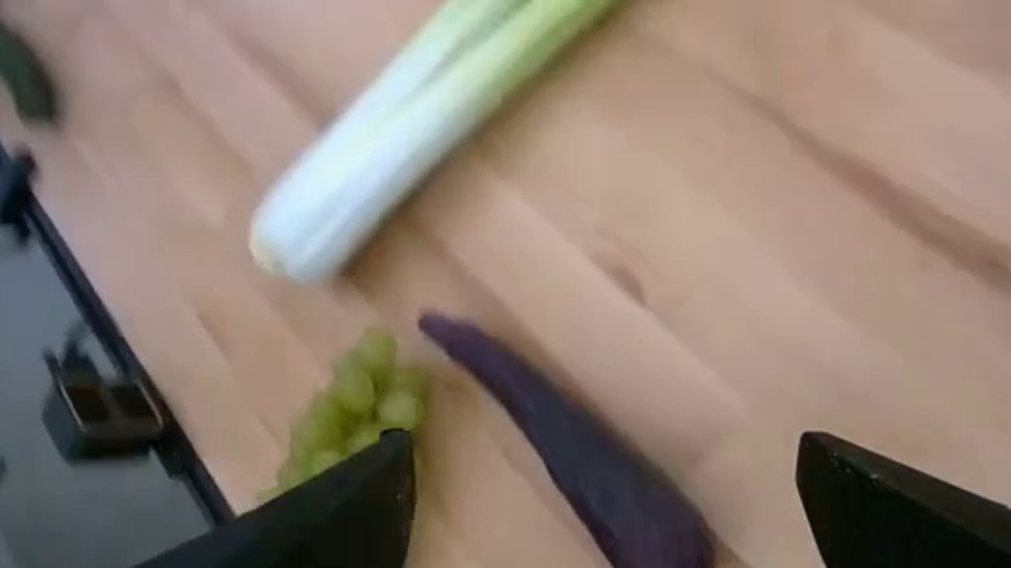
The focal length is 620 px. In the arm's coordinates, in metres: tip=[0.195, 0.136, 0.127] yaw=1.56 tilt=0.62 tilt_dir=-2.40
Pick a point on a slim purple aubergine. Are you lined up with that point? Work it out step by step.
Slim purple aubergine: at (573, 459)
Spot straight below the gripper: (751, 423)
Error right in the image: about -0.061 m
Error up in the image: about -0.014 m
Image right, in the arm's axes = (cos(yaw), sin(yaw)) = (cos(1.56), sin(1.56)) = (0.011, 1.000)
Image up, in the arm's axes = (-sin(yaw), cos(yaw)) = (-1.000, 0.011)
Move = error right * image right + error up * image up = -0.061 * (0.011, 1.000) + (-0.014) * (-1.000, 0.011) = (0.013, -0.061) m
New position = tip + move = (0.195, 0.136) + (0.013, -0.061) = (0.208, 0.075) m
Length of the move = sqrt(0.013^2 + (-0.061)^2) = 0.062 m
Lined up (within 0.02 m)? 0.062 >= 0.02, so no
